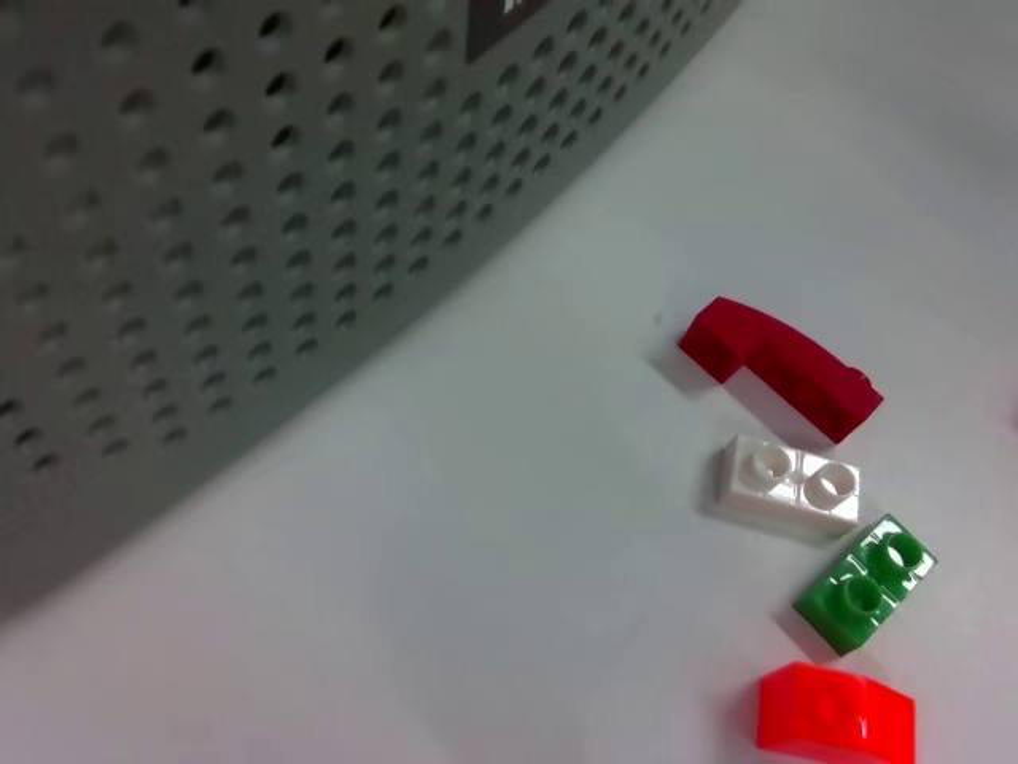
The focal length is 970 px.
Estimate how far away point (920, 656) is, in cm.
22.8
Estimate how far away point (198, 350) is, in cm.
16.6
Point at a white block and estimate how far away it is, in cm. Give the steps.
Position in the image: (772, 481)
Edge pixels: (724, 470), (858, 504)
Size in pixels = sqrt((858 - 724)^2 + (504 - 470)^2) = 138 px
True size: about 3.2 cm
Distance from the camera = focal length * true size / size in pixels = 970 * 3.2 / 138 = 22.5 cm
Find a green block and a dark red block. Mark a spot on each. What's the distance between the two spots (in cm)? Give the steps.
Green block: pixel (856, 596), depth: about 22.2 cm
Dark red block: pixel (729, 338), depth: about 24.2 cm
Difference across the image: about 6.4 cm
Depth difference = 24.2 - 22.2 = 2.0 cm
Distance = sqrt(difference across the image^2 + depth difference^2) = sqrt(6.4^2 + 2.0^2) = 6.7 cm
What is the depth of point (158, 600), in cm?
20.9
